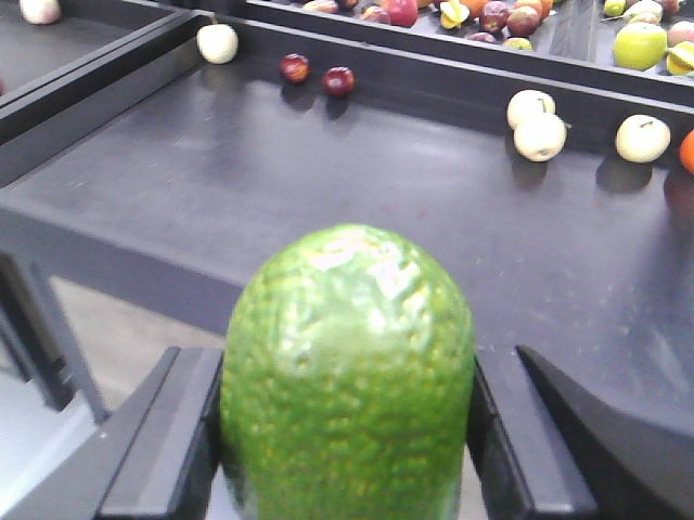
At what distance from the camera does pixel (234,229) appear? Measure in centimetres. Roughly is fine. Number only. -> 77
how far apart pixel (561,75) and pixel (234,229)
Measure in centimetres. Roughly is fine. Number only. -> 78
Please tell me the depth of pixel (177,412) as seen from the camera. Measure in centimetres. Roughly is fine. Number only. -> 10
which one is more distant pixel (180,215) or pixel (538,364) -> pixel (180,215)
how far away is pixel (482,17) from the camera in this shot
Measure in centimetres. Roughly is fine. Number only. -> 138
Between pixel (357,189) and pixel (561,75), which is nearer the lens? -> pixel (357,189)
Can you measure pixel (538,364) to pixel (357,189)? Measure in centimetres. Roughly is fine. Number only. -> 75
